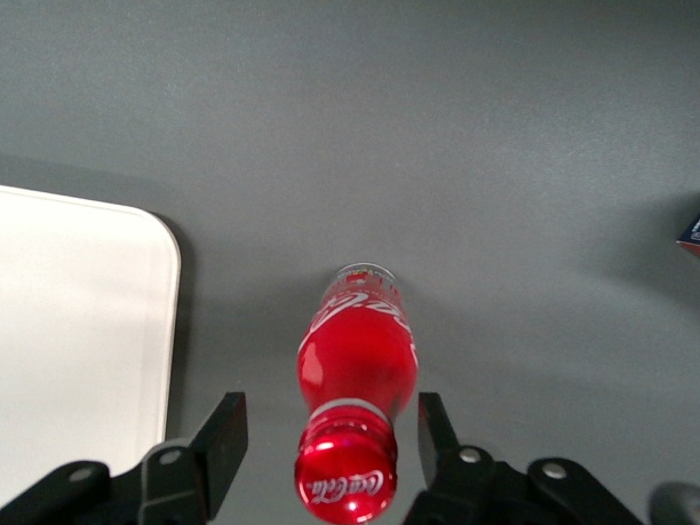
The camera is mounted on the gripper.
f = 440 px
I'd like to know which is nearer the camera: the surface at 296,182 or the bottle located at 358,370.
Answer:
The bottle located at 358,370 is the nearer one.
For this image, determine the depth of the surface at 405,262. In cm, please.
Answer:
The camera is 29.3 cm from the surface at 405,262.
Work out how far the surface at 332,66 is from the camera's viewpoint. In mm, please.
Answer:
It's roughly 273 mm from the lens.
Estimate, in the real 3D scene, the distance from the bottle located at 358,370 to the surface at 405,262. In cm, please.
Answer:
approx 14.6 cm
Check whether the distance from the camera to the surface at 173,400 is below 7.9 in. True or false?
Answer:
false
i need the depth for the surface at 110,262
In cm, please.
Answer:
Close to 29.7 cm.
